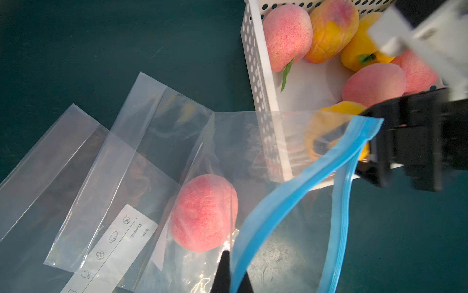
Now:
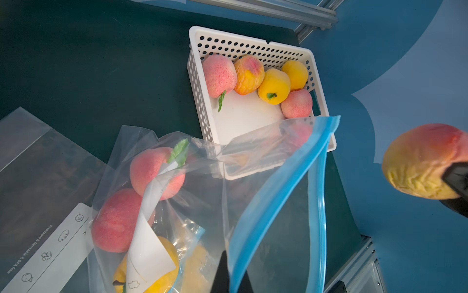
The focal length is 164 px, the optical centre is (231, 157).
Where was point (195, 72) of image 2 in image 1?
[251, 37]
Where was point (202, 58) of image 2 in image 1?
[262, 15]
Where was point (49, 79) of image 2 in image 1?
[96, 70]
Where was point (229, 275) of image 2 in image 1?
on the gripper
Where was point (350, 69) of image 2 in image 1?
out of view
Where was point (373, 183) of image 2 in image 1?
out of view
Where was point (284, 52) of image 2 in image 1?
out of view
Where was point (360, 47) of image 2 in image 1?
out of view
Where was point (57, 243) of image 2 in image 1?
[110, 244]
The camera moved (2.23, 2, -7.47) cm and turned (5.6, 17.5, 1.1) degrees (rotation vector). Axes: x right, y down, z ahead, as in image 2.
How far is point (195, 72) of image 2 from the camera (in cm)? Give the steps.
Same point in image 1: (251, 37)
Lens distortion: small, but non-square pixels can throw off triangulation
Depth ≈ 29.6 cm
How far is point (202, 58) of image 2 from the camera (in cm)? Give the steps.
Same point in image 1: (262, 15)
Lens distortion: small, but non-square pixels can throw off triangulation
Depth ≈ 33.2 cm
